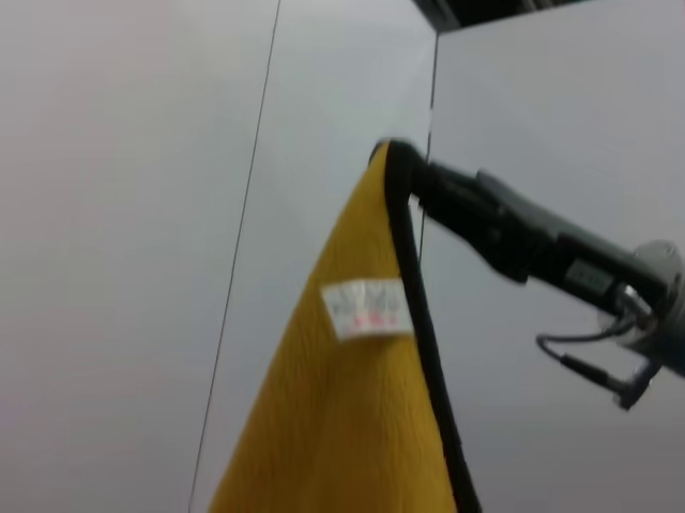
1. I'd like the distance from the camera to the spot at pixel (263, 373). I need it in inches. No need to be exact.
27
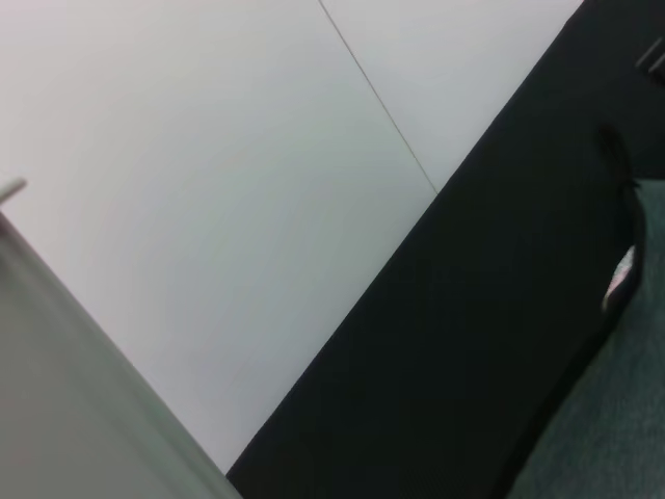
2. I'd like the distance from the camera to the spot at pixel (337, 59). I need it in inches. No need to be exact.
19
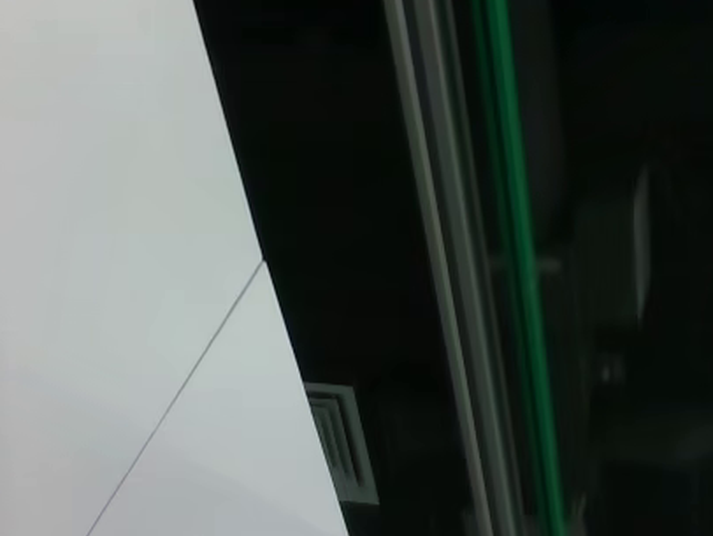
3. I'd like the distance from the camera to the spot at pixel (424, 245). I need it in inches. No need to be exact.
111
